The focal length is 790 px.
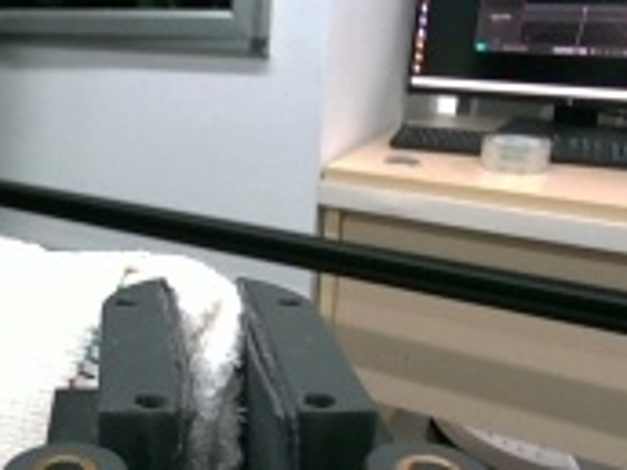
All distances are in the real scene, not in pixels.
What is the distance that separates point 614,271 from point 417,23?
0.672m

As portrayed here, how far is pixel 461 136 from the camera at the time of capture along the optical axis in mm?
1510

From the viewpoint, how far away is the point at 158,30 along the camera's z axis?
1.369 m

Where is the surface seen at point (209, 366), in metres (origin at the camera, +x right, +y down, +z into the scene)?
(-0.013, 0.016, 0.099)

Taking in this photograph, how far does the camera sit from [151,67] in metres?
1.407

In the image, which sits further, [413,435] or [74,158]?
[413,435]

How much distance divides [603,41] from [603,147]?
196 mm

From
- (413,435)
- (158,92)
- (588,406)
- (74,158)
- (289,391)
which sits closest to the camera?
(289,391)

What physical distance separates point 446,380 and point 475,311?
5.32 inches

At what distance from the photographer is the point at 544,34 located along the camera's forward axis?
61.54 inches

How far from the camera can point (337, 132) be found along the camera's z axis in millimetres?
1391

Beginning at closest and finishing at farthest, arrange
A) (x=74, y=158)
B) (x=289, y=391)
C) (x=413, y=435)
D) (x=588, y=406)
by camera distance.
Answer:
(x=289, y=391), (x=588, y=406), (x=74, y=158), (x=413, y=435)

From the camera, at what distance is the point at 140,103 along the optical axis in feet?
4.699

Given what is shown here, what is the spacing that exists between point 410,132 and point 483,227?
1.113 feet

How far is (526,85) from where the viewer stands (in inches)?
62.98

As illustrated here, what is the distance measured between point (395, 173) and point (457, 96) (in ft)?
1.313

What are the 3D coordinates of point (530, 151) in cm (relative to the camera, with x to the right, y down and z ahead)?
(31.9, -12.5, 132.8)

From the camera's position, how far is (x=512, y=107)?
68.66 inches

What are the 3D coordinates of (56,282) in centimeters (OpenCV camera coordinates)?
(-4.5, 0.8, 13.3)

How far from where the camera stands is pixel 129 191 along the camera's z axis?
148.6 cm

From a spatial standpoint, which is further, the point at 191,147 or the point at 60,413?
the point at 191,147

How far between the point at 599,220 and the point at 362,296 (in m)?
0.394
